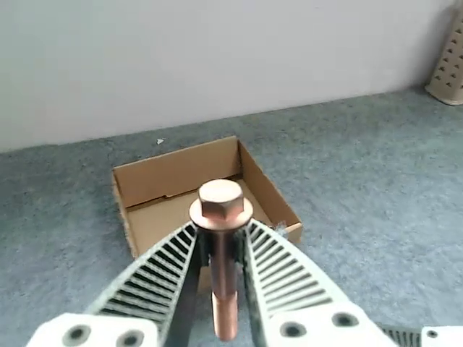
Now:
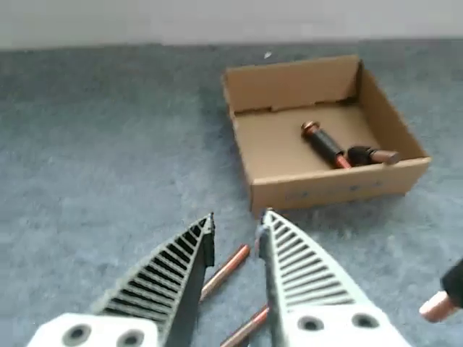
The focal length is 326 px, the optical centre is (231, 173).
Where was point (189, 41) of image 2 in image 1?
[81, 139]
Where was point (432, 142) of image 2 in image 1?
[310, 201]
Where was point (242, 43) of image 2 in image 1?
[135, 134]
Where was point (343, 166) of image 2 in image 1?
hidden
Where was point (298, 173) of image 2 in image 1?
hidden
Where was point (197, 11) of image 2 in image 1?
[84, 113]
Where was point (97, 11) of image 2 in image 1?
out of view
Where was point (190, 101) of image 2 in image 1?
[85, 201]
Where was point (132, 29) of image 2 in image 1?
[18, 137]
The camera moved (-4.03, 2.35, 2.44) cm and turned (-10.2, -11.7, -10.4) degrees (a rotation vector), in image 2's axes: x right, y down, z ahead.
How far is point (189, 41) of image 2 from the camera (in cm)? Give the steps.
Same point in image 1: (81, 139)
Lens distortion: small
With the camera's turn undone = (81, 139) rotated by (10.2, 11.7, 10.4) degrees = (165, 63)
Shift in x = 165 - 189 = -24 px
Pixels from centre = 165 - 231 = -66 px
Depth = (focal length × move right - pixels from centre × move ahead) / shift = (326 × (-4.03) - (-66) × 2.44) / (-24) = (-1313.78 - (-161.04)) / (-24) = -1152.74 / (-24) = 48.0 cm
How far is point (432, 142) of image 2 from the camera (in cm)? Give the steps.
Same point in image 1: (310, 201)
Lens distortion: small
With the camera's turn undone = (310, 201) rotated by (10.2, 11.7, 10.4) degrees = (383, 164)
Shift in x = 383 - 432 = -49 px
Pixels from centre = 383 - 231 = 152 px
Depth = (focal length × move right - pixels from centre × move ahead) / shift = (326 × (-4.03) - 152 × 2.44) / (-49) = (-1313.78 - 370.88) / (-49) = -1684.66 / (-49) = 34.4 cm
